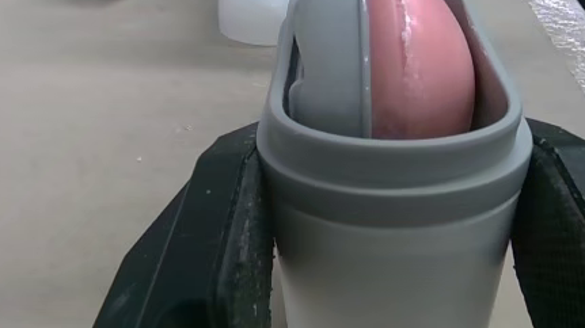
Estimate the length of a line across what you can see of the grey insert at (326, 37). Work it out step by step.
Physical span ≈ 1.1 cm
Opposite edges: (295, 38), (368, 36)
Span in pixels = √((368 − 295)² + (38 − 36)²) = 73 px
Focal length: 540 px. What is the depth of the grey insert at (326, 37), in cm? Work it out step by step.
Depth = focal length × physical span / span in pixels = 540 × 1.1 / 73 = 8.1 cm
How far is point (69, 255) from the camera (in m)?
0.157
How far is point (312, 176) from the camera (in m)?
0.069
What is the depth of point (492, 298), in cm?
8.9
